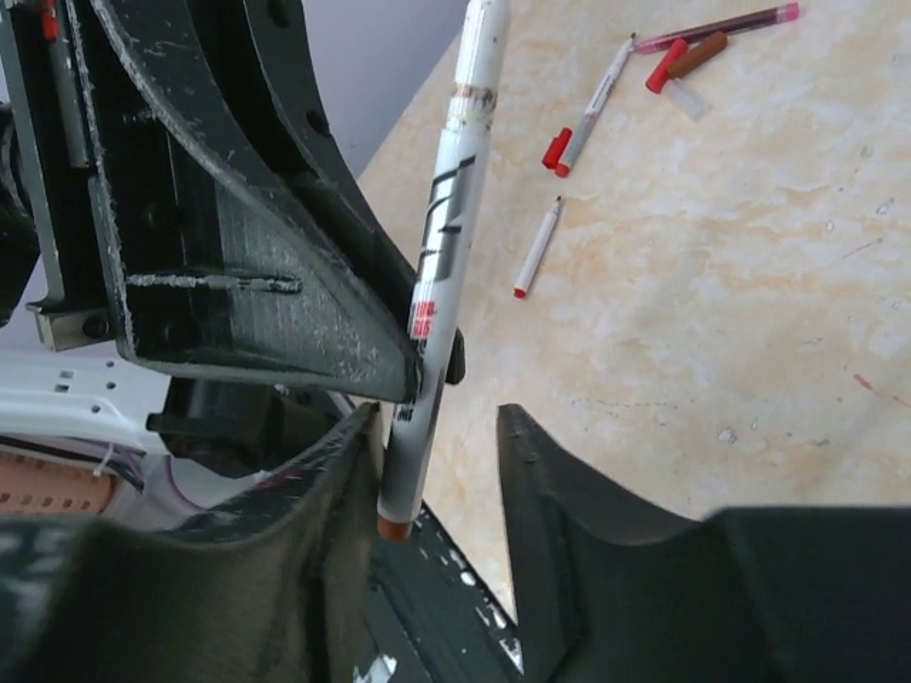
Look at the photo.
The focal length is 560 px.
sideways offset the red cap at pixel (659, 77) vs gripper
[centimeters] Right: 15.6cm.
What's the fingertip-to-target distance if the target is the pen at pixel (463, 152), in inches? 2.8in.
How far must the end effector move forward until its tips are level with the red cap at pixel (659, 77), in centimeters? 33.5cm.
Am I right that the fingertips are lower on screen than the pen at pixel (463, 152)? Yes.
